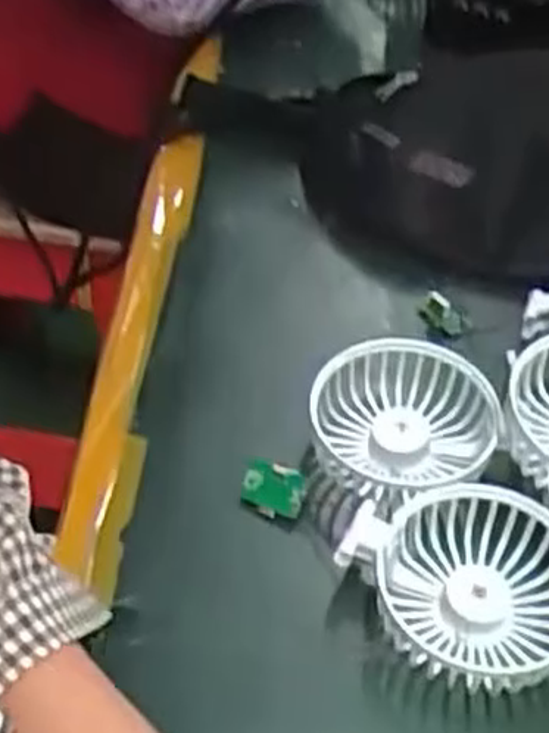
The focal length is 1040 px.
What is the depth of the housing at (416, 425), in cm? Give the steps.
Edge pixels: (311, 425), (502, 425)
True size: about 9.5 cm
Size in pixels = 502 - 311 = 191 px
Distance from the camera = focal length * true size / size in pixels = 1040 * 9.5 / 191 = 51.7 cm
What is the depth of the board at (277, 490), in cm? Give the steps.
Edge pixels: (241, 482), (304, 499)
True size: about 3.1 cm
Size in pixels = sqrt((304 - 241)^2 + (499 - 482)^2) = 65 px
Distance from the camera = focal length * true size / size in pixels = 1040 * 3.1 / 65 = 49.6 cm
